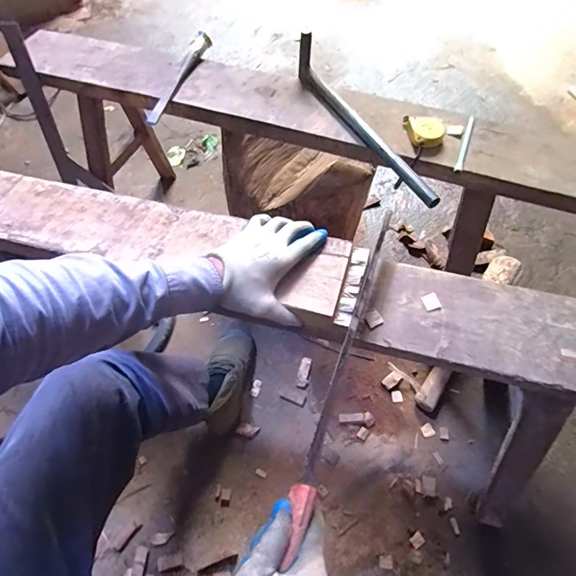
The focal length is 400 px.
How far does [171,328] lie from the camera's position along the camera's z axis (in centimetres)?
103.4

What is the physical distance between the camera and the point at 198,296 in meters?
0.44

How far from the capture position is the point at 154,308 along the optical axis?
411mm

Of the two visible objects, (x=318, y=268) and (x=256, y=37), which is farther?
(x=256, y=37)

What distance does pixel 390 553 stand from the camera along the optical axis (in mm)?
777

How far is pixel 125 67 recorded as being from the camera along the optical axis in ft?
2.70

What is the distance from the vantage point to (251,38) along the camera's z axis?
5.939 feet

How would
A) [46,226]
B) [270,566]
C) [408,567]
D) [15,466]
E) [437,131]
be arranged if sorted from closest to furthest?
1. [270,566]
2. [15,466]
3. [46,226]
4. [437,131]
5. [408,567]

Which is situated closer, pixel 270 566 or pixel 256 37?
pixel 270 566

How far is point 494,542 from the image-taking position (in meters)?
0.77

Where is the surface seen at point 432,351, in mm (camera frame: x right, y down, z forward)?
(177, 77, 488)

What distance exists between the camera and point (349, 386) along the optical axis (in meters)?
0.94

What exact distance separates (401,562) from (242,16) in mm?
2211

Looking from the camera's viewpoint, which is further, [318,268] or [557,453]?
[557,453]

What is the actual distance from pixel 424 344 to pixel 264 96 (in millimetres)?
555

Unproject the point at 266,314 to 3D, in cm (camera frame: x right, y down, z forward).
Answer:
(-2.6, 3.2, 47.5)

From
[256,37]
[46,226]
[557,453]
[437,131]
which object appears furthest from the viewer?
[256,37]

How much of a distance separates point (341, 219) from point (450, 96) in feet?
3.29

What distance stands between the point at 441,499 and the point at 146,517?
610mm

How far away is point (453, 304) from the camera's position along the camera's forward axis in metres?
0.52

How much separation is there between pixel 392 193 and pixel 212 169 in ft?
1.94

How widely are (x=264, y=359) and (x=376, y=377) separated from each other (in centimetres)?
27.5

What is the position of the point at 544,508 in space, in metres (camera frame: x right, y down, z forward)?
(0.512, 0.441, 0.797)
